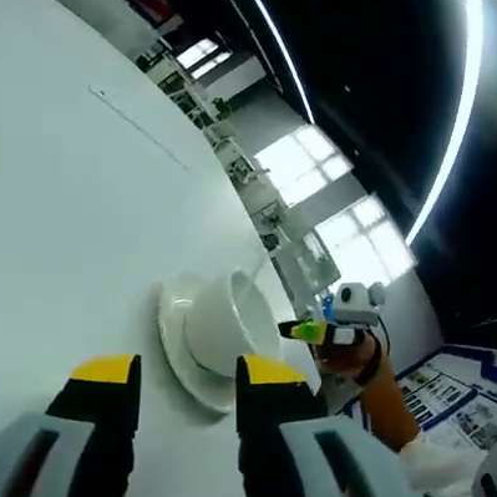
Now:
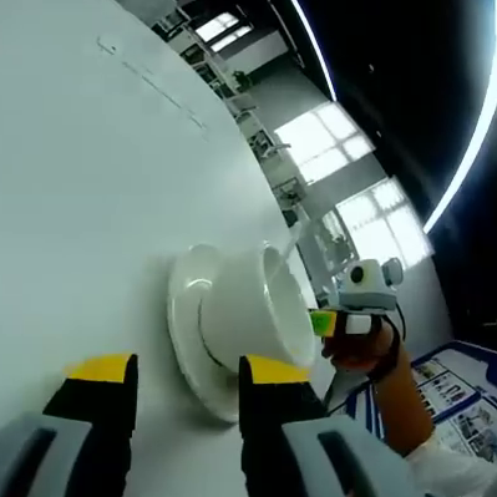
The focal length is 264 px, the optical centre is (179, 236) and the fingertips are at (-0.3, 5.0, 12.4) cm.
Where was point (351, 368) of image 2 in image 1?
[339, 371]
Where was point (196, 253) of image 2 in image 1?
[182, 279]
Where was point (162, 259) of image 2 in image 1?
[149, 285]
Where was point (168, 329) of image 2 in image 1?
[161, 343]
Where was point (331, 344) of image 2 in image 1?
[321, 351]
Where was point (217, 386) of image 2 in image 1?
[209, 391]
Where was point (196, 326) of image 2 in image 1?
[183, 340]
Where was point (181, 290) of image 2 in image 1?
[168, 310]
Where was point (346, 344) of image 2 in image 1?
[334, 352]
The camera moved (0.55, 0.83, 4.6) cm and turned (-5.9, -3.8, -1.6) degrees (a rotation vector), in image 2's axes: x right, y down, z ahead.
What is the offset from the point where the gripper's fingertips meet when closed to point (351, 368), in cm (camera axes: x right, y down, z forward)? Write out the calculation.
In image 1: (339, 371)
Lens distortion: too large to triangulate
Estimated depth ≈ 24.3 cm
Right of the camera ≈ 21.2 cm
Down from the camera ≈ 16.1 cm
From the fingertips = (right, down, depth) − fingertips = (21.2, 16.1, 24.3) − (-0.3, 5.0, 12.4) = (21.5, 11.1, 11.9) cm
Between the fingers? no
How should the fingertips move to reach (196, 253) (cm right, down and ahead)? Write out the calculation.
In image 1: (182, 279)
Lens distortion: small
Corrected for the turn = (182, 279) rotated by (5.9, 3.8, 1.6) degrees = (199, 252)
Shift in x = 199 − 196 = 3 px, too small to triangulate
Estimated depth ≈ 21.8 cm
Right of the camera = (x − centre x) × depth ÷ focal length = (196 − 179) × 21.8 ÷ 264 = 1.4 cm
Down from the camera = (y − centre y) × depth ÷ focal length = (253 − 236) × 21.8 ÷ 264 = 1.4 cm
From the fingertips = (right, down, depth) − fingertips = (1.4, 1.4, 21.8) − (-0.3, 5.0, 12.4) = (1.7, -3.6, 9.4) cm
Between the fingers? no
